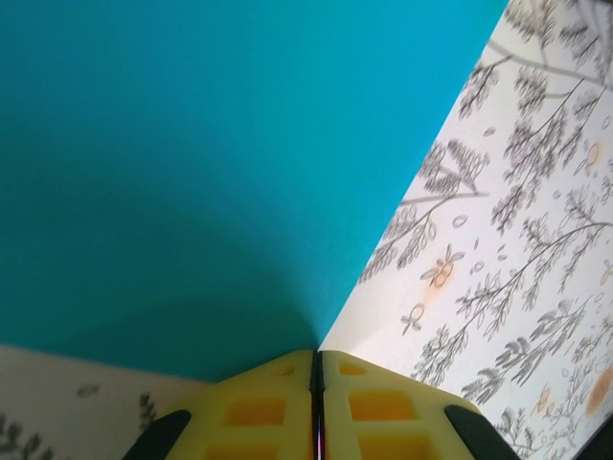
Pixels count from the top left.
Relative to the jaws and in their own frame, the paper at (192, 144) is 2.2cm left, 5.7cm up and 0.6cm back.
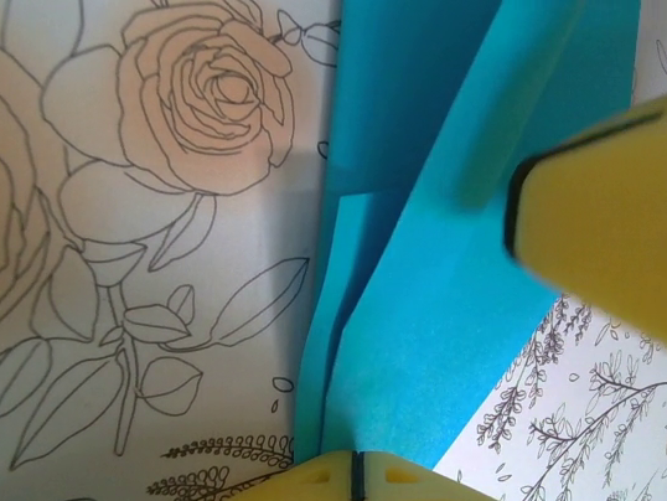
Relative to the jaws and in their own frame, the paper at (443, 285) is 1.7cm right, 3.2cm up and 2.0cm forward.
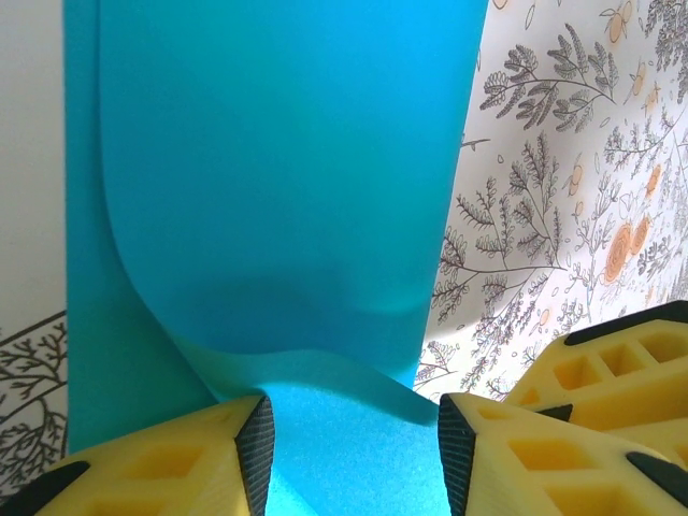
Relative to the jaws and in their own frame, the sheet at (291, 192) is 1.4cm left, 4.6cm up and 1.7cm forward.
